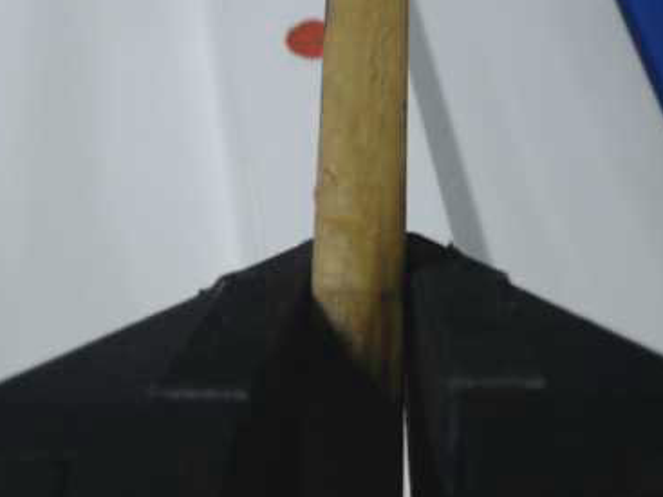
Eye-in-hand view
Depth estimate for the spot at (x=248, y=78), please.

approx. 35.9 centimetres

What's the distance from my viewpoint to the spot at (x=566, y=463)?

approx. 7.5 centimetres

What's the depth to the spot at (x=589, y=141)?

approx. 37.1 centimetres

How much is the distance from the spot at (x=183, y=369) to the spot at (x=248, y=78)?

approx. 27.8 centimetres

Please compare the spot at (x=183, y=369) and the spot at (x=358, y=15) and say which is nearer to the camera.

the spot at (x=183, y=369)

